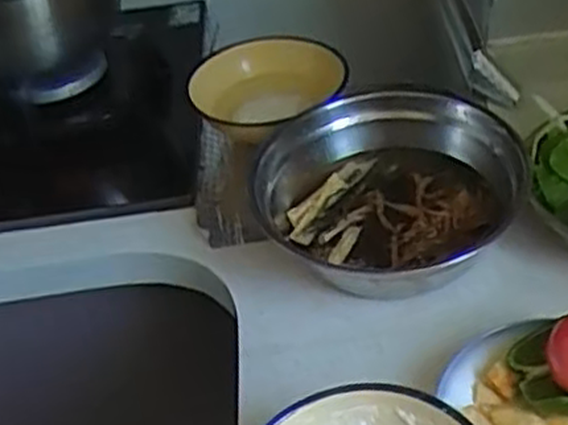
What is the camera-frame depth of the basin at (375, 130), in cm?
74.8
